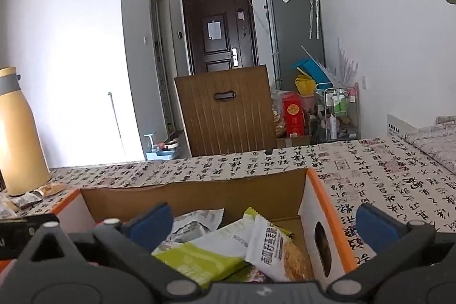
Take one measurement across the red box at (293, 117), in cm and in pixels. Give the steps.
Real size ≈ 30.7 cm
Opposite edges: (290, 93), (296, 136)
Size in the image = sqrt((296 - 290)^2 + (136 - 93)^2) = 43 px
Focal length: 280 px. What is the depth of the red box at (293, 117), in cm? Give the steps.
Depth = focal length * real size / size in the image = 280 * 30.7 / 43 = 199.9 cm
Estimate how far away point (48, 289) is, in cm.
4.3
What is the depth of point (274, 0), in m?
2.754
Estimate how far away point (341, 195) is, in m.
0.400
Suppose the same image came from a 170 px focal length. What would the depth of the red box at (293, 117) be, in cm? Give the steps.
Depth = focal length * real size / size in the image = 170 * 30.7 / 43 = 121.4 cm
